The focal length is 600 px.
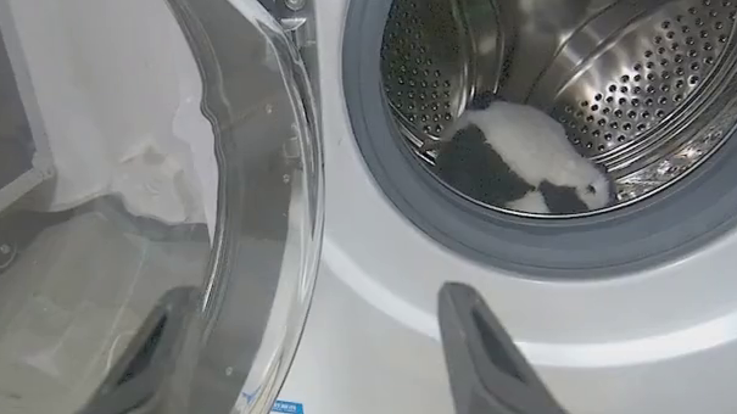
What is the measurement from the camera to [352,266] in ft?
1.762

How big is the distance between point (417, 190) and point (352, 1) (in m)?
0.155

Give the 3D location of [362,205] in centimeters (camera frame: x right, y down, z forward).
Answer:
(-0.6, 0.0, 51.4)

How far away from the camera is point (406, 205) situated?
0.509m

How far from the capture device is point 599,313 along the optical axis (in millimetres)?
516

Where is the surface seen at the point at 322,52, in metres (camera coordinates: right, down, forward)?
(-0.036, -0.116, 0.464)

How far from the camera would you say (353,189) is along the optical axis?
50.8cm

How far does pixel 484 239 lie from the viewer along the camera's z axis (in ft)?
1.688

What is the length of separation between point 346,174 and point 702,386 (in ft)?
1.159

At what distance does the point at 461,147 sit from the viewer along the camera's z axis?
69.4 cm

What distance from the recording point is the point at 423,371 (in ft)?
1.838

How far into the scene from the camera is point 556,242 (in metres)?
0.512

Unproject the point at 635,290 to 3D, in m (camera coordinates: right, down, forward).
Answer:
(0.220, 0.071, 0.501)

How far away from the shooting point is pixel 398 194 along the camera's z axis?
0.504 m
